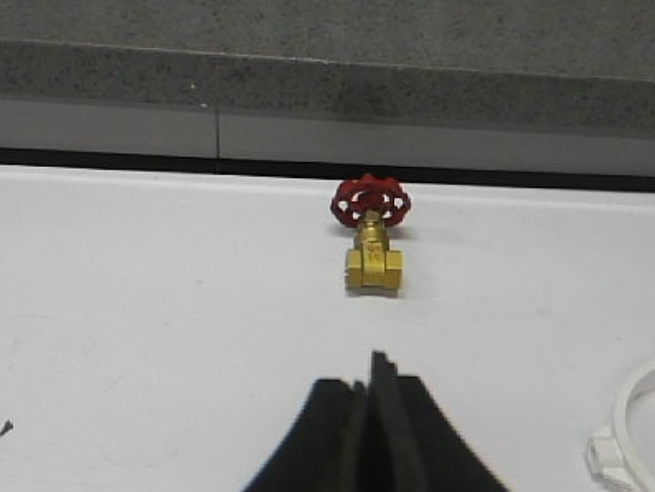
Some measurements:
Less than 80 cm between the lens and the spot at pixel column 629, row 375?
yep
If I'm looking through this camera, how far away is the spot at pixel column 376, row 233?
approx. 51.0 cm
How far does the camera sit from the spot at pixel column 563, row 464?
approx. 41.0 cm
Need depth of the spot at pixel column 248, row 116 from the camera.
approx. 57.4 cm
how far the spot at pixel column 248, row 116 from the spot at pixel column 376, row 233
approx. 13.7 cm
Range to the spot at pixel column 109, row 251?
approx. 52.2 cm
